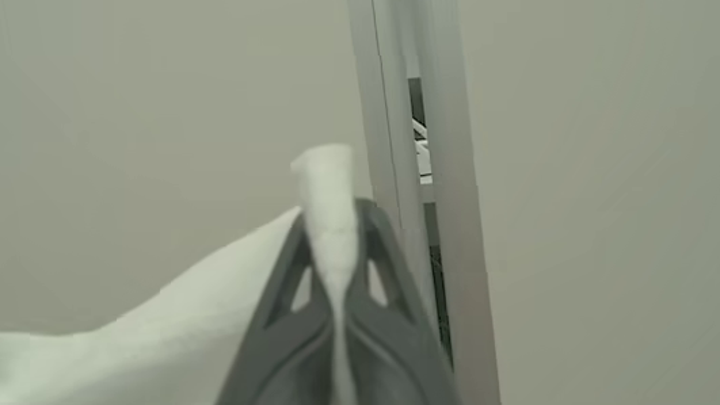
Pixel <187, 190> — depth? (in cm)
Approximately 54.8 cm

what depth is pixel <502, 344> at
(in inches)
Approximately 19.9 in

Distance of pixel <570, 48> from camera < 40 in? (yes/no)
Yes

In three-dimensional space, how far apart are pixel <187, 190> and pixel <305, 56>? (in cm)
Approximately 15.0 cm

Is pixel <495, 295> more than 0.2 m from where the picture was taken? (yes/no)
Yes

